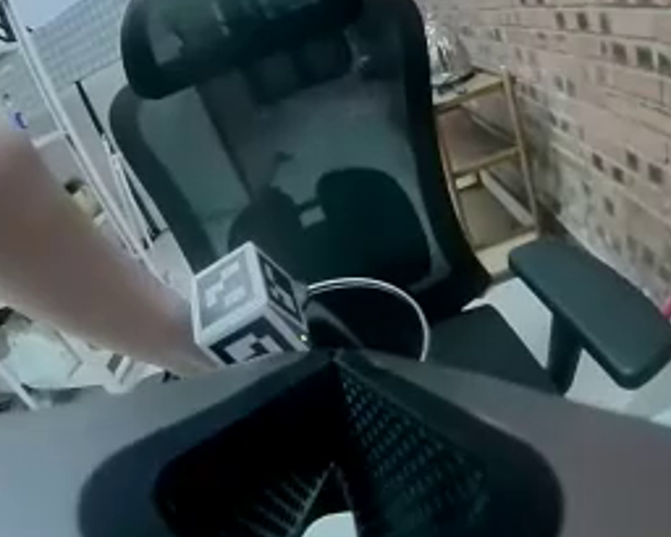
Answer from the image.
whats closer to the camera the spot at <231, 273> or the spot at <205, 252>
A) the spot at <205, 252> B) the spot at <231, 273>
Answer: B) the spot at <231, 273>
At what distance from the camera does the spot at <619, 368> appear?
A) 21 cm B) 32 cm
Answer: B) 32 cm
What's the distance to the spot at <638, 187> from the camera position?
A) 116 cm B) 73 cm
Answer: B) 73 cm
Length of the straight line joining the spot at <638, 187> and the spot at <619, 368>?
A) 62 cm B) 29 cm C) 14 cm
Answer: A) 62 cm
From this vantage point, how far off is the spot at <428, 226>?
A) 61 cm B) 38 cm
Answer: A) 61 cm
